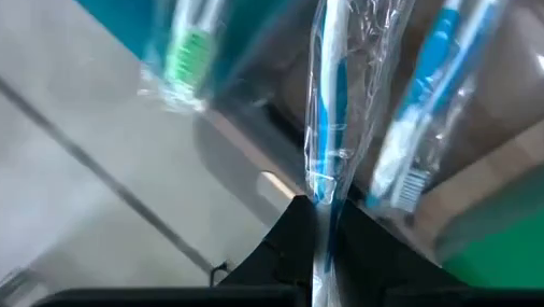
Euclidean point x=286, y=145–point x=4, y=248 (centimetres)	293.1
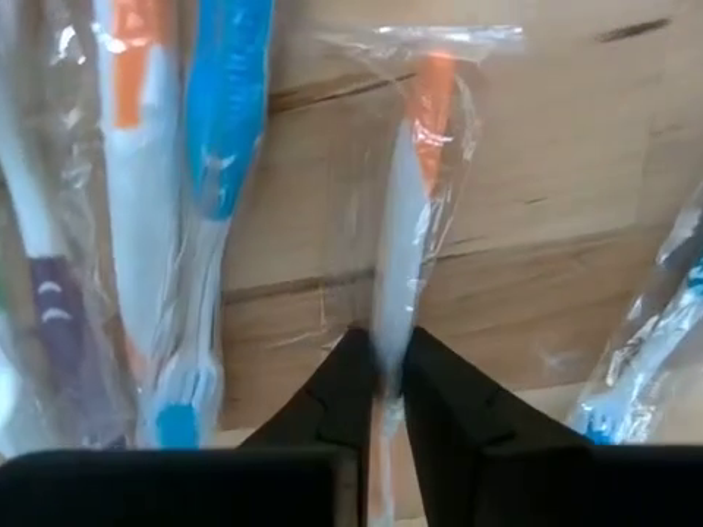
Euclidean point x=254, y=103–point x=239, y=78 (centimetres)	0.5
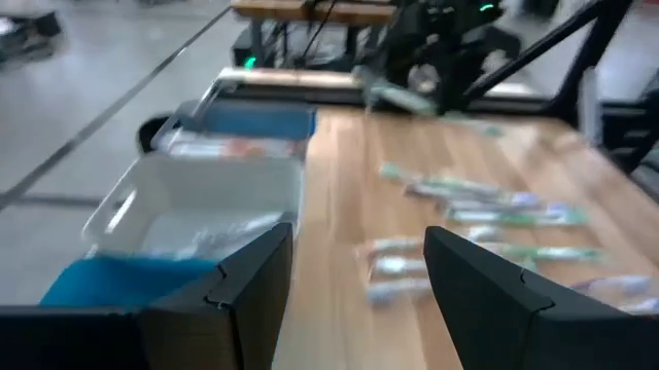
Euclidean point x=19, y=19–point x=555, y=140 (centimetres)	462.7
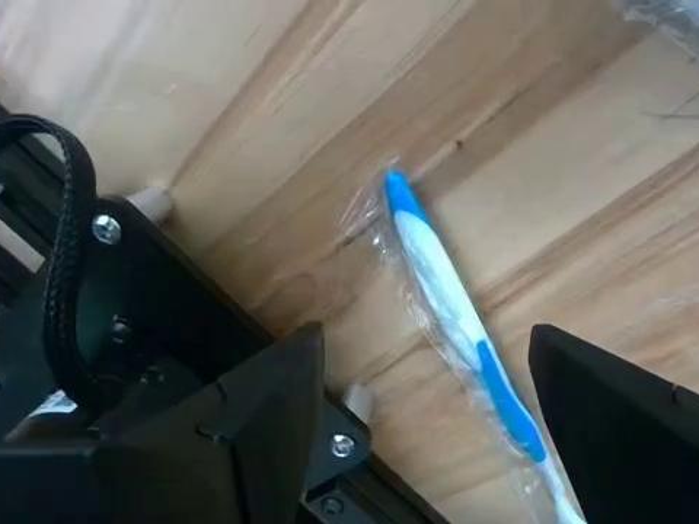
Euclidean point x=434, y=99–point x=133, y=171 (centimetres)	10.3
